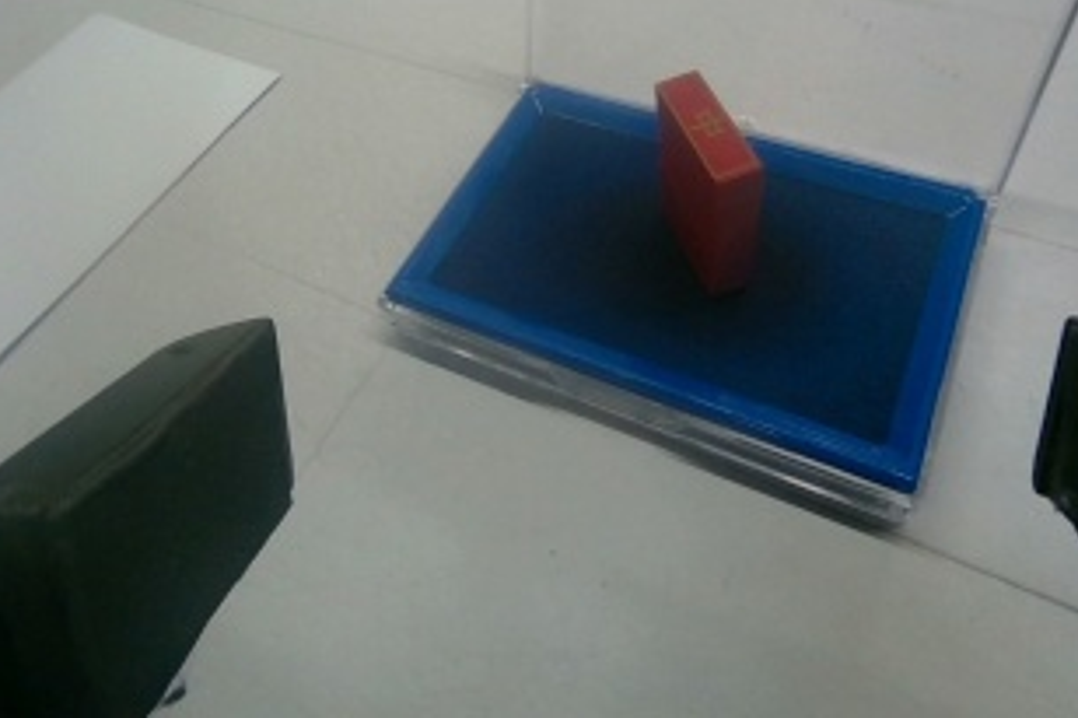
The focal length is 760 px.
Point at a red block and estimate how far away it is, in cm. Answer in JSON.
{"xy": [712, 173], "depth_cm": 15.3}
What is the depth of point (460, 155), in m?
0.244
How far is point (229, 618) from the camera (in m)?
0.173
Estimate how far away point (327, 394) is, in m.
0.203
